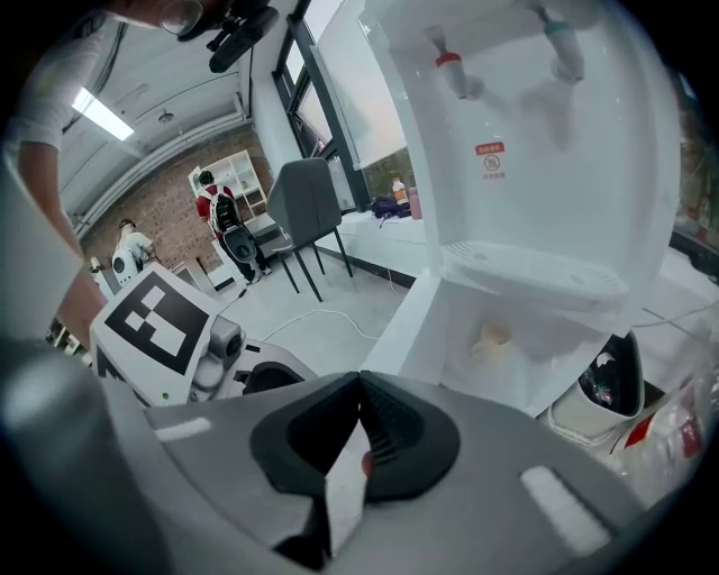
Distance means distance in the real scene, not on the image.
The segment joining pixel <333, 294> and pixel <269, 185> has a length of 8 feet.
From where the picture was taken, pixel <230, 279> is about 8 feet away.
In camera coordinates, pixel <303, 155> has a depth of 6 feet.
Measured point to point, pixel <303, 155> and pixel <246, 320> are 7 feet apart.
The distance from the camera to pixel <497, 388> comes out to 1 foot.
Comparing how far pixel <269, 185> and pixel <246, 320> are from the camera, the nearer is pixel <246, 320>.
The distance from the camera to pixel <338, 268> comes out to 5 feet.
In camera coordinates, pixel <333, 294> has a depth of 4 feet.
